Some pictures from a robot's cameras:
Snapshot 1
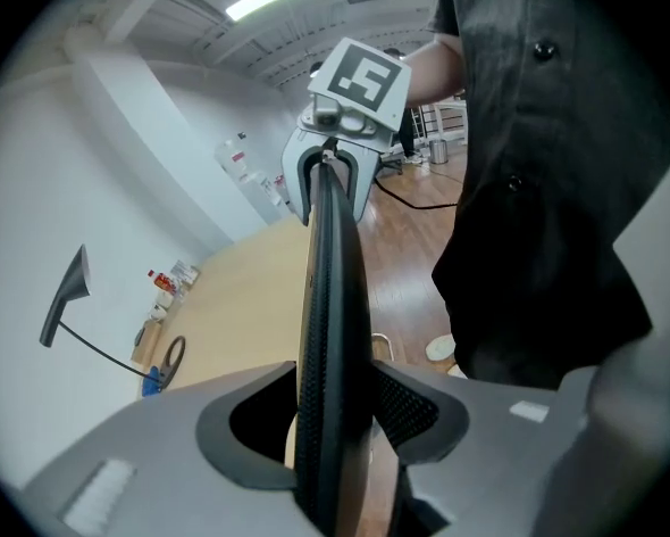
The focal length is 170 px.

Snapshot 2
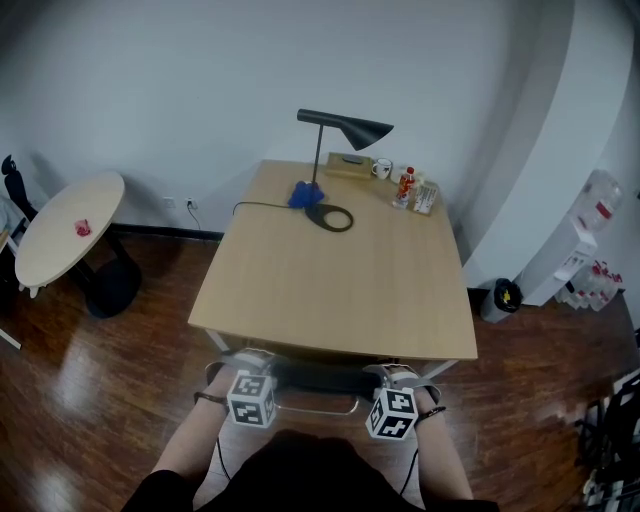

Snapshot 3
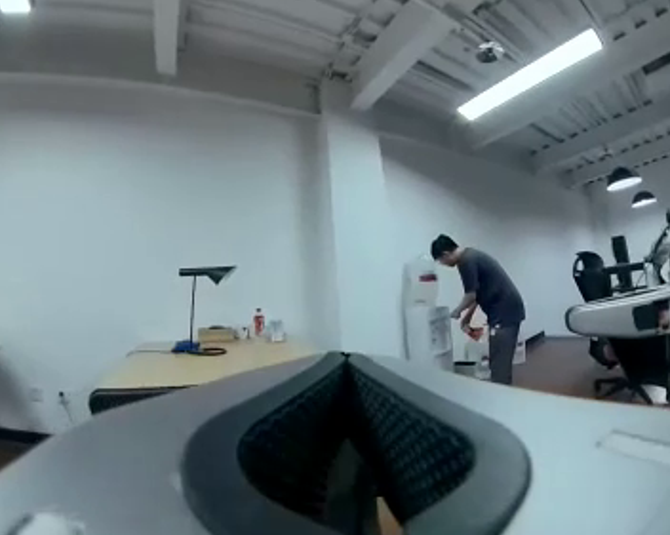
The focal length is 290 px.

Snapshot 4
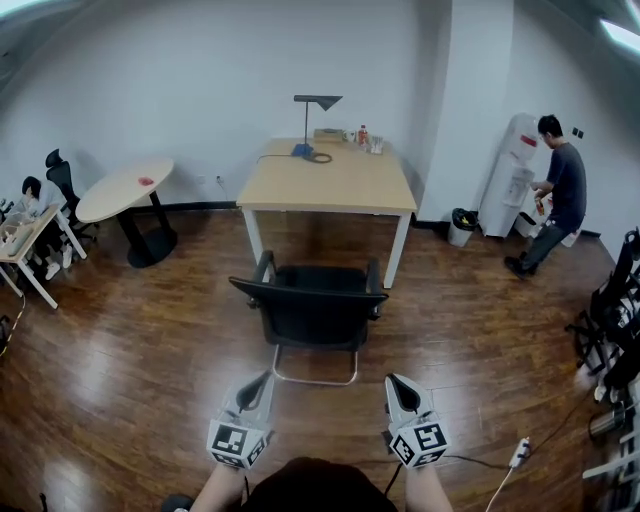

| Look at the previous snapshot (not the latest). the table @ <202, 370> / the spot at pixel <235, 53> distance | 2371 millimetres |
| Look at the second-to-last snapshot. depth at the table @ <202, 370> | 1186 millimetres |
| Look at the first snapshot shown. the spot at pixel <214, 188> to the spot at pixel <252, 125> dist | 2362 millimetres |
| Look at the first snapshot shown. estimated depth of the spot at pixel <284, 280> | 447 millimetres |
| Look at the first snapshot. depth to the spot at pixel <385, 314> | 1072 millimetres |
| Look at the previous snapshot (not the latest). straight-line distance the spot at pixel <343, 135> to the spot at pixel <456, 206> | 1709 millimetres |
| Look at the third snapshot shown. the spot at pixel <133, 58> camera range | 1567 millimetres |
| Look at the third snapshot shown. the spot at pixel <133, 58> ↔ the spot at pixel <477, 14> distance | 2742 millimetres |
